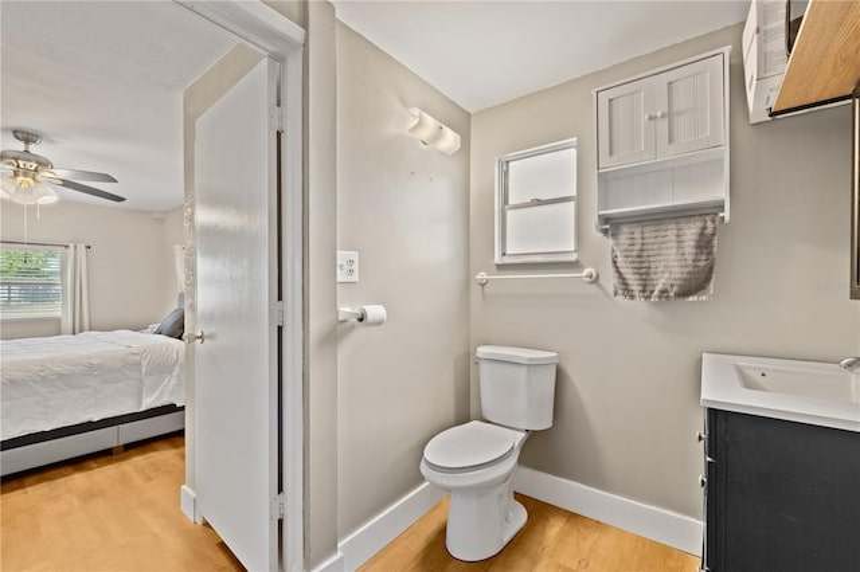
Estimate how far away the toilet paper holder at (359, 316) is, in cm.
154.2
